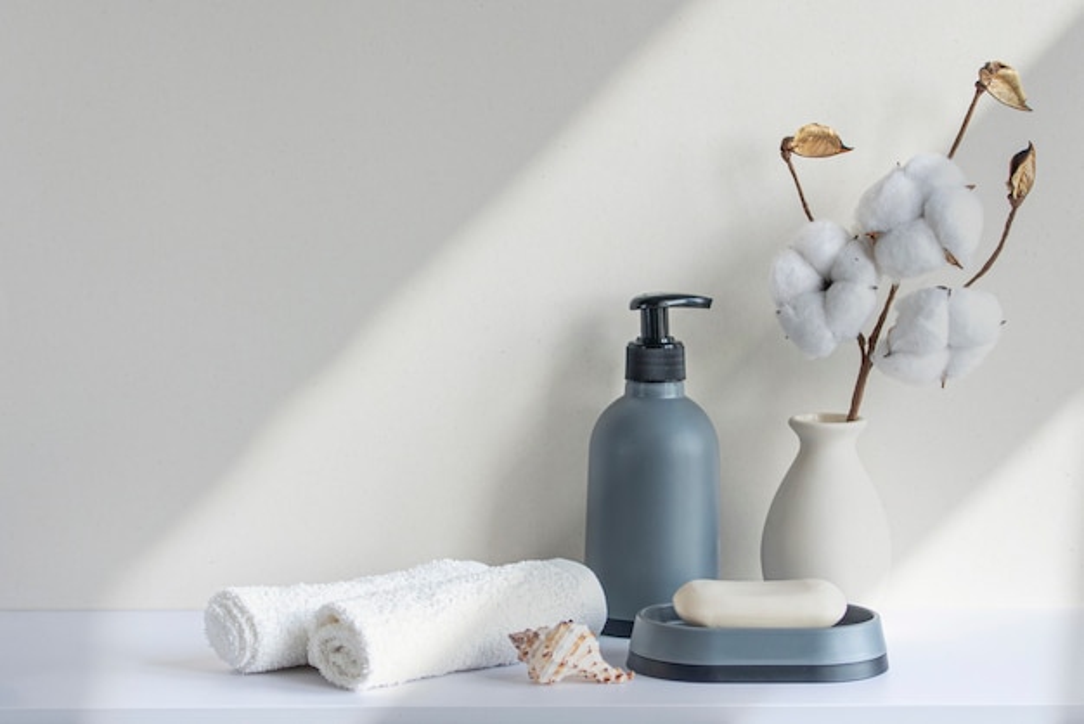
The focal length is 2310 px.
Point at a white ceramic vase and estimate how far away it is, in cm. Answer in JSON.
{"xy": [828, 513], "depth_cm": 129.0}
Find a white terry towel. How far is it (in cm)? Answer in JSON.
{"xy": [451, 624], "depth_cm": 117.8}
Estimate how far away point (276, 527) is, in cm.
136.8
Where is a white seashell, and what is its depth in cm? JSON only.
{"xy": [565, 655], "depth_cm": 116.2}
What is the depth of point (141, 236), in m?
1.355
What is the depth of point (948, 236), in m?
1.272
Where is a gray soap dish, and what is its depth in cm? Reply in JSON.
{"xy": [755, 648], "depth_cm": 116.9}
